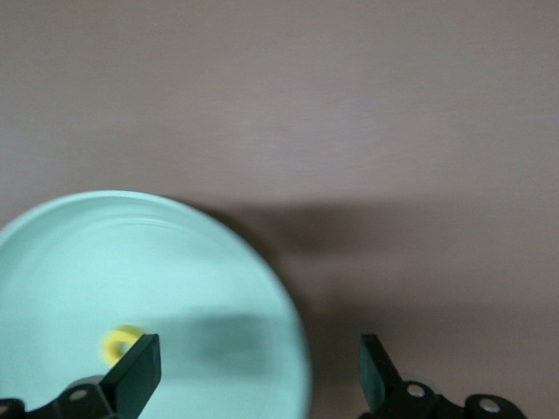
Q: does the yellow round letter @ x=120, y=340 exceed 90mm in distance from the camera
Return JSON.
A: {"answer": true}
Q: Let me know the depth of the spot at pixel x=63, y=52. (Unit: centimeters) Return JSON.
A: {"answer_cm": 19.5}
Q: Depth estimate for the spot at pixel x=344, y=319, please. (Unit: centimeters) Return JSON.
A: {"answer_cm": 19.6}
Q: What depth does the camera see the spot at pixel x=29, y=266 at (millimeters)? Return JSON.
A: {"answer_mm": 197}
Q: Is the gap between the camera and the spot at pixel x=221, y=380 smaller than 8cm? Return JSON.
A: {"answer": false}
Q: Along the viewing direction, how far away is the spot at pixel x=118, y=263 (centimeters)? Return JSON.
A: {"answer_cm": 19.8}
